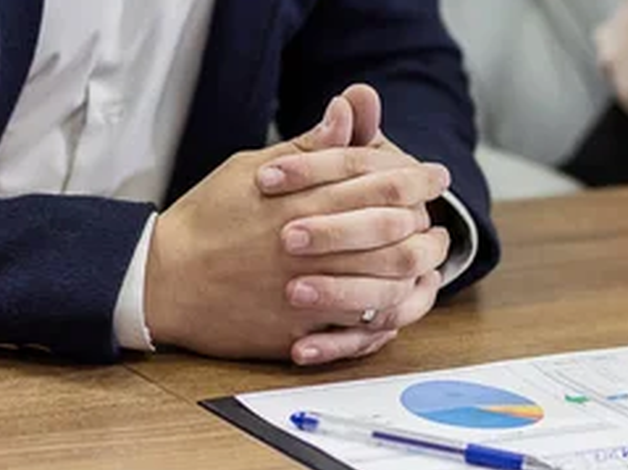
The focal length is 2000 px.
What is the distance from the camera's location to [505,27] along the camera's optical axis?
91.3 inches

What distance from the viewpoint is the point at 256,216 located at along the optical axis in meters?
1.18

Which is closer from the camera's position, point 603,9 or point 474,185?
point 474,185

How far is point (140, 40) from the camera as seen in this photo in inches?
58.2

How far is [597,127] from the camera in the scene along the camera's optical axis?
2.10m

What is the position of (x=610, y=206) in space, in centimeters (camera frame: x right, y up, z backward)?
(24, 2, -162)

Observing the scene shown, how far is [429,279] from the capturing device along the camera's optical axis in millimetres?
1255

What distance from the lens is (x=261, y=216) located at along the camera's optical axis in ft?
3.88

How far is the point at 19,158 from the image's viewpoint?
4.79 ft

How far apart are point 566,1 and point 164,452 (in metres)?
1.43

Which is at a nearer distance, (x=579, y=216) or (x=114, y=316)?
(x=114, y=316)

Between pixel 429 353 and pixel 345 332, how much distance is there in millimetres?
61

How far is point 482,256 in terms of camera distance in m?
1.35

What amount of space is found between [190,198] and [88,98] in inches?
11.3

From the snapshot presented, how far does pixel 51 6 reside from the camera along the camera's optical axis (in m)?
1.40

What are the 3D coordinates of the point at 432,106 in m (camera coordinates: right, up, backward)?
(0.09, 0.10, -1.55)

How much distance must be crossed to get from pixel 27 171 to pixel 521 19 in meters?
1.00

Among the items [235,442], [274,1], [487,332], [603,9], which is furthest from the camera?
[603,9]

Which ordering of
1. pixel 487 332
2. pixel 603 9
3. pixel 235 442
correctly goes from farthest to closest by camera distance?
1. pixel 603 9
2. pixel 487 332
3. pixel 235 442

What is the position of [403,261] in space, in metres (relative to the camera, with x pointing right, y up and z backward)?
(0.05, -0.02, -1.20)

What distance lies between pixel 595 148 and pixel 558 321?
806 mm

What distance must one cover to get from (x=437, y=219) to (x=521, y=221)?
0.74 feet

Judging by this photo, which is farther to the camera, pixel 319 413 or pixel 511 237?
pixel 511 237
